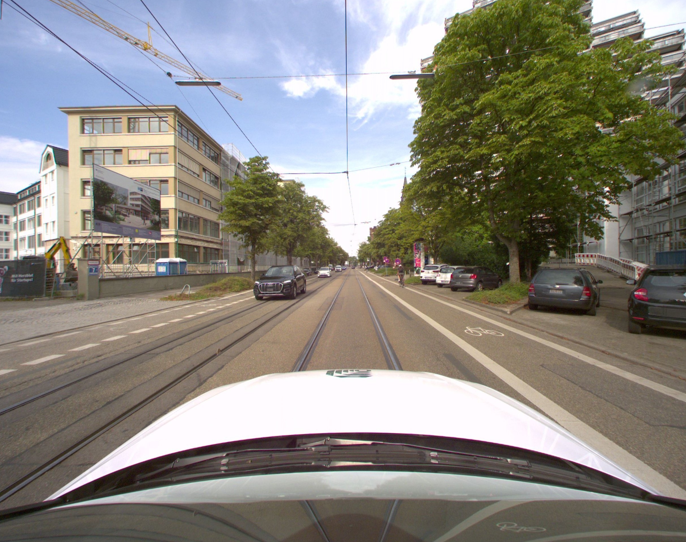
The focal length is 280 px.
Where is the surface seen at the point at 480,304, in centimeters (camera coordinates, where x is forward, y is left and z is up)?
(1025, -513, -123)

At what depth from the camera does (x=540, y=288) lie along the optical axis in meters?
8.57

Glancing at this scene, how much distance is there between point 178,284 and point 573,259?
36.5 metres

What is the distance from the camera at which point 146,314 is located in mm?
10288

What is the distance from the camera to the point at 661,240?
18379mm

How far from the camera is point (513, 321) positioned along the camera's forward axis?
7675mm

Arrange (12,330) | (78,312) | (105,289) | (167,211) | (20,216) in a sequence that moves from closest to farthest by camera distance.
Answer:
1. (12,330)
2. (78,312)
3. (105,289)
4. (167,211)
5. (20,216)

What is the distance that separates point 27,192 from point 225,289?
77381mm

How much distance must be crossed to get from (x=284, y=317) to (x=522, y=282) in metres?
11.6

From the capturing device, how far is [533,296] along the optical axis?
28.5 ft

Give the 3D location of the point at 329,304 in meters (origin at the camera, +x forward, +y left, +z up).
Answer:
(11.19, 0.54, -1.34)

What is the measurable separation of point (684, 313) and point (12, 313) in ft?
62.4

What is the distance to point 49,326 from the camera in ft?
27.1

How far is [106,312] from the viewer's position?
1066cm

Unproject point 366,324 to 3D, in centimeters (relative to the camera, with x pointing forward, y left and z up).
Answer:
(713, -61, -136)

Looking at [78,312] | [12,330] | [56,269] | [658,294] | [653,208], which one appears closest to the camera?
[658,294]

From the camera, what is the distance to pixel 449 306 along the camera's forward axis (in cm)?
1039

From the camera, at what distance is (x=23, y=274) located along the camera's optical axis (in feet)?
44.9

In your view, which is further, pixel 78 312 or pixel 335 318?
pixel 78 312

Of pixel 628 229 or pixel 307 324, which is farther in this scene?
pixel 628 229

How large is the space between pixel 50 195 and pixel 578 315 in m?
64.0

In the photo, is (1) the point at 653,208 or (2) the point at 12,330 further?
(1) the point at 653,208

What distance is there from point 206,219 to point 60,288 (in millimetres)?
27020
